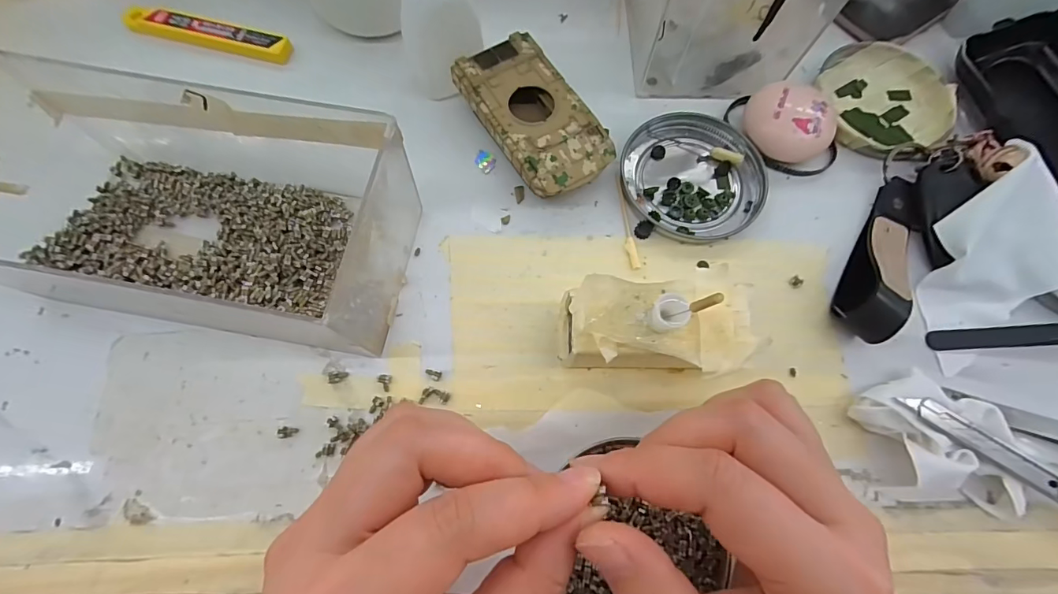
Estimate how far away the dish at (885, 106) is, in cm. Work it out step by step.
Opposite edges: (815, 86), (955, 86)
Actual size ≈ 8.4 cm
Apparent size = 955 − 815 = 140 px
Focal length ≈ 450 px
Depth = focal length × actual size ÷ apparent size = 450 × 8.4 ÷ 140 = 27.0 cm
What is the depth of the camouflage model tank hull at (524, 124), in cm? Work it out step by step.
Opposite edges: (487, 48), (586, 184)
Actual size ≈ 9.4 cm
Apparent size = √((586 − 487)² + (184 − 48)²) = 168 px
Depth = focal length × actual size ÷ apparent size = 450 × 9.4 ÷ 168 = 25.2 cm
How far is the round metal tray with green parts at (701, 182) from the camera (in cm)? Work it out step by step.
Opposite edges: (618, 177), (767, 177)
Actual size ≈ 8.4 cm
Apparent size = 767 − 618 = 149 px
Depth = focal length × actual size ÷ apparent size = 450 × 8.4 ÷ 149 = 25.4 cm
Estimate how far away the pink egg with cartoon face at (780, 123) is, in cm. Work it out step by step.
Opposite edges: (722, 118), (837, 118)
Actual size ≈ 6.5 cm
Apparent size = 837 − 722 = 115 px
Depth = focal length × actual size ÷ apparent size = 450 × 6.5 ÷ 115 = 25.4 cm
